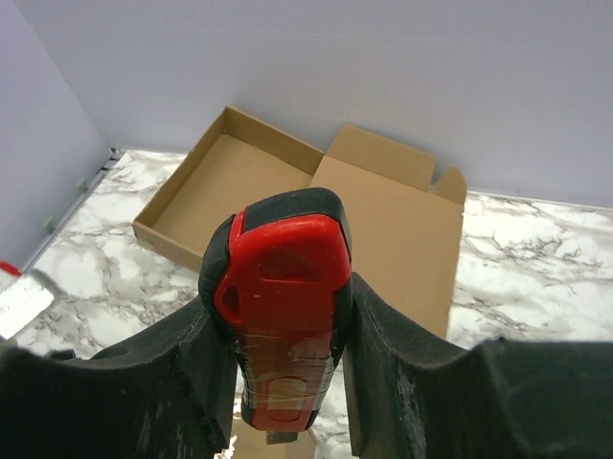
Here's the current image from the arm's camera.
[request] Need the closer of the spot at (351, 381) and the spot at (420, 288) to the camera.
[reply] It's the spot at (351, 381).
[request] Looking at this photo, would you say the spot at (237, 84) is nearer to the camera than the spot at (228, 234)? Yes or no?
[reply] no
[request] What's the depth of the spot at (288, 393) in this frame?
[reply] About 13.5cm.
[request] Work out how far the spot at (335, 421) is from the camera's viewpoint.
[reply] Its depth is about 42.6cm.
